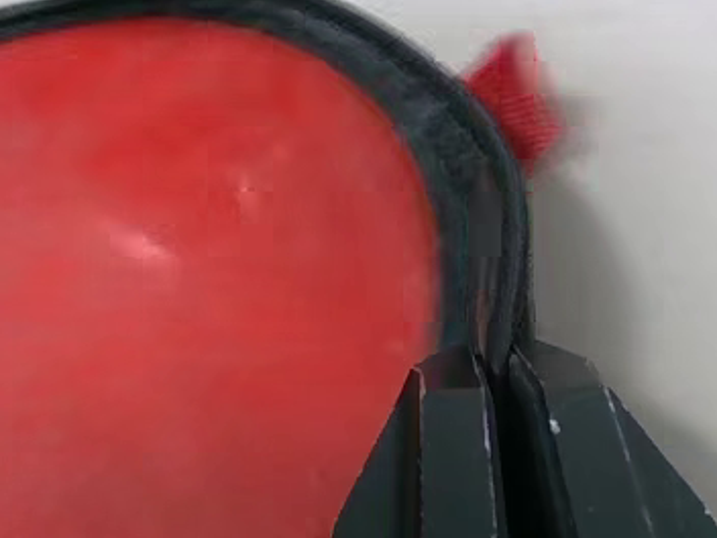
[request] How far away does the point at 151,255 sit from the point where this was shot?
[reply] I'd estimate 13.3 centimetres.
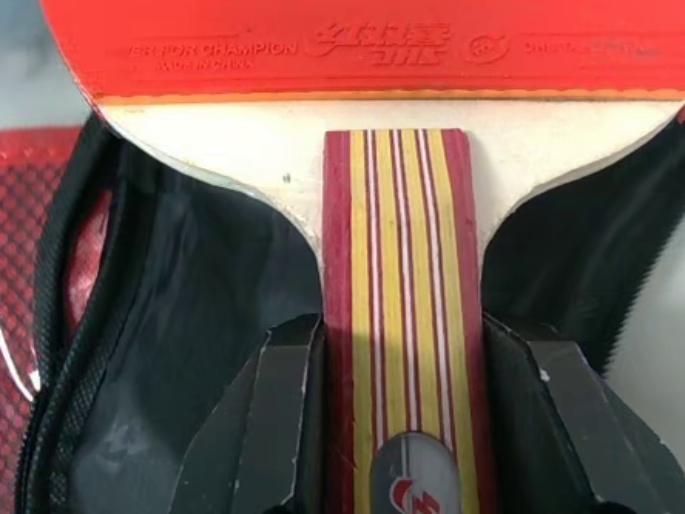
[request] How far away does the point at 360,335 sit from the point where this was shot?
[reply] I'd estimate 8.3 centimetres.
